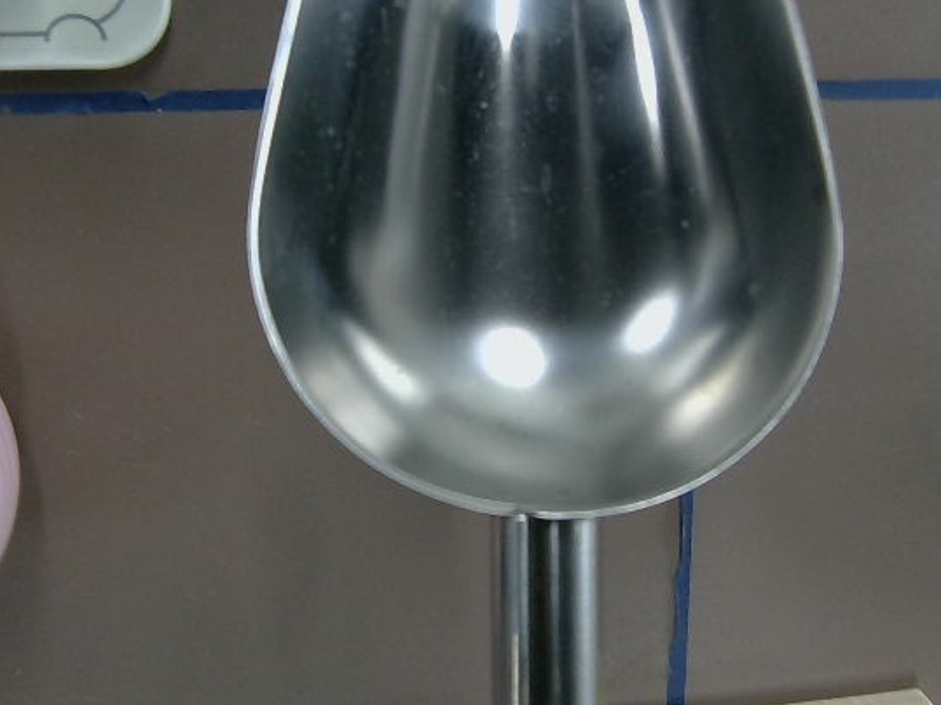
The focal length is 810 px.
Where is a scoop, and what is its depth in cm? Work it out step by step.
Location: (547, 215)
Edges: (271, 342), (823, 342)
Apparent size = 823 − 271 = 552 px
Real size ≈ 9.3 cm
Depth = focal length × real size ÷ apparent size = 810 × 9.3 ÷ 552 = 13.6 cm
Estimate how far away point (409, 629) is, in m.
0.44
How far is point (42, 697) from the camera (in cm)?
43.8
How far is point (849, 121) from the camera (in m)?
0.39
